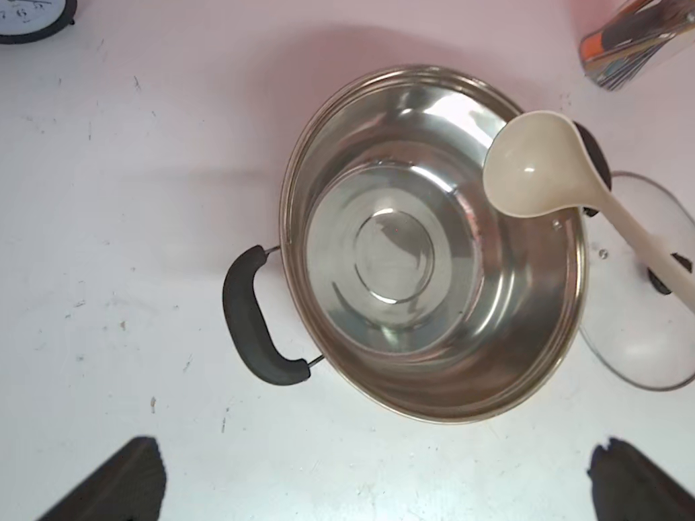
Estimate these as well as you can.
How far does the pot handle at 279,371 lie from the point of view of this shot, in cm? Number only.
27.5
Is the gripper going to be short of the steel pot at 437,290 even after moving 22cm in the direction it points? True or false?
true
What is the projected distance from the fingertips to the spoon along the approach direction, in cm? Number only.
28.1
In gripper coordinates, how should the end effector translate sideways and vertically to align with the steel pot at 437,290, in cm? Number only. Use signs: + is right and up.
[5.9, -18.4]
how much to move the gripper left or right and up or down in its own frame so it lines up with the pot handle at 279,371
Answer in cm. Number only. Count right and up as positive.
[-6.0, -11.8]
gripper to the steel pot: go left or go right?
right
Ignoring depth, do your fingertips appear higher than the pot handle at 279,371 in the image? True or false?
false
